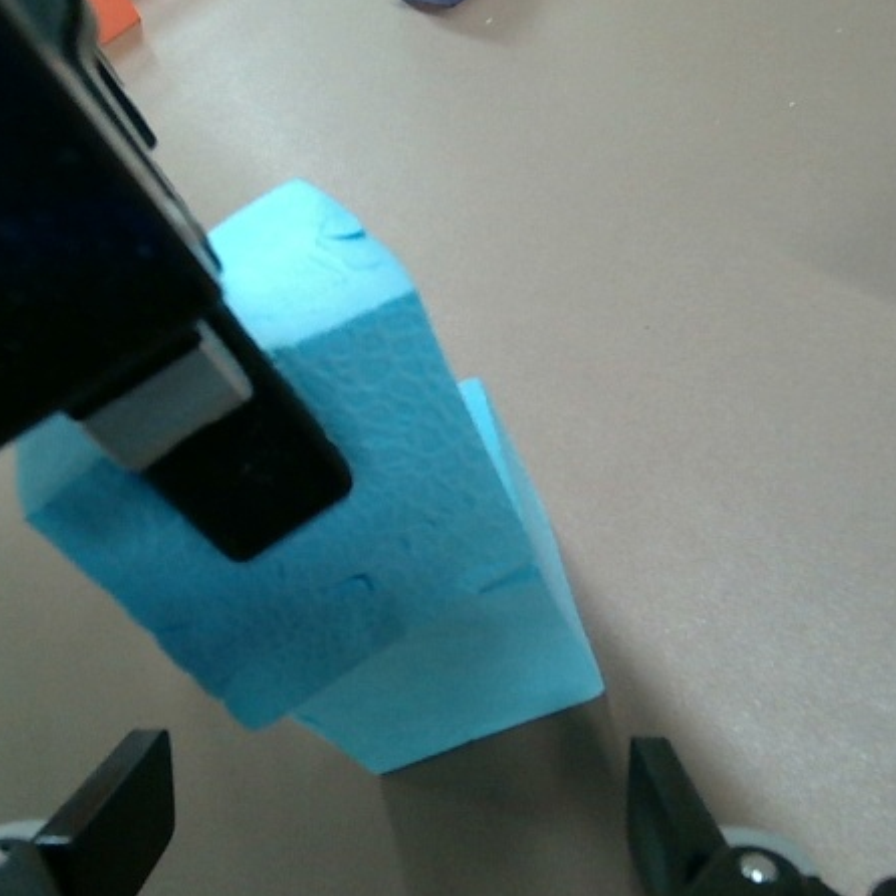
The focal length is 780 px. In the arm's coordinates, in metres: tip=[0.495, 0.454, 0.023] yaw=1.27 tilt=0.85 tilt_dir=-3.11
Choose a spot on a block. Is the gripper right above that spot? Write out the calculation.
Block: pixel (434, 551)
Going straight down, the gripper lands at: (407, 752)
Offset right in the image ≈ 0.024 m
Offset up in the image ≈ 0.018 m
Image right, in the arm's axes = (cos(yaw), sin(yaw)) = (cos(1.27), sin(1.27)) = (0.296, 0.955)
Image up, in the arm's axes = (-sin(yaw), cos(yaw)) = (-0.955, 0.296)
Move = offset right · image right + offset up · image up = 0.024 · (0.296, 0.955) + 0.018 · (-0.955, 0.296) = (-0.010, 0.028) m
Target = tip + move = (0.495, 0.454) + (-0.010, 0.028) = (0.485, 0.482) m
Distance to move = √((-0.010)² + 0.028²) = 0.030 m
Lined up (within 0.02 m)? 0.030 ≥ 0.02, so no
